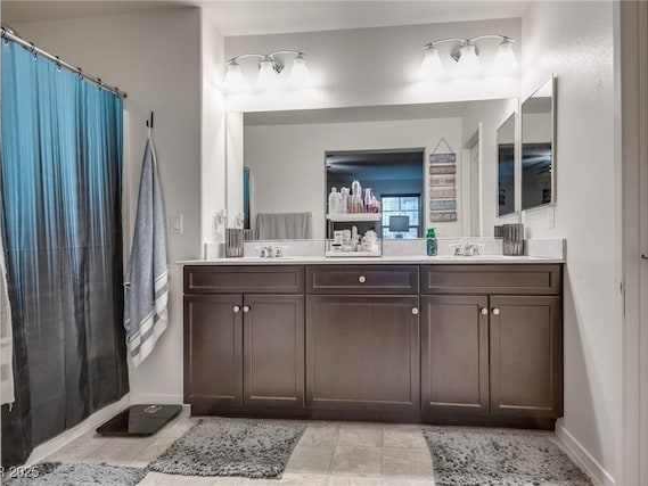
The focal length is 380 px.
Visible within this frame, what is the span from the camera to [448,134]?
2565 mm

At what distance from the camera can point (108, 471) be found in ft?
5.70

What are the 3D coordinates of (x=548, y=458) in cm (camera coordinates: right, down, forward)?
(104, 100, 173)

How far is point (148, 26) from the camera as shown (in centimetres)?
250

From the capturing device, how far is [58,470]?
5.78ft

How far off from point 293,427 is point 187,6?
2603mm

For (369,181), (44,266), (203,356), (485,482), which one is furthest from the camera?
(369,181)

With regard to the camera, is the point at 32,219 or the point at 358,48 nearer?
the point at 32,219

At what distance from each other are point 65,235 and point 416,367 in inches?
76.0

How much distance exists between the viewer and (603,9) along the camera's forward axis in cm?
152

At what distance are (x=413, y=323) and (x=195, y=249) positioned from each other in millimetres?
1417

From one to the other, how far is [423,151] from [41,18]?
2674 millimetres

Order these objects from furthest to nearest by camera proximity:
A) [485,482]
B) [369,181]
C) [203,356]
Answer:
[369,181] → [203,356] → [485,482]

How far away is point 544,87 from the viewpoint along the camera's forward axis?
6.84 ft

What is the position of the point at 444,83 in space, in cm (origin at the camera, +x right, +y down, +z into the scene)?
(82, -107, 254)

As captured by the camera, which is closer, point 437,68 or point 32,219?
point 32,219

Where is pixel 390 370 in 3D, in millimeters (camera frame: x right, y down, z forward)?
(357, 686, 2040)

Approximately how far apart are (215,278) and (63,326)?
755 millimetres

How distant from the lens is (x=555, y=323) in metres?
1.91

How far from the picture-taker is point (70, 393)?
1.99 meters

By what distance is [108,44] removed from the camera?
8.37 feet

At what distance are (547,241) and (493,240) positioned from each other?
18.6 inches
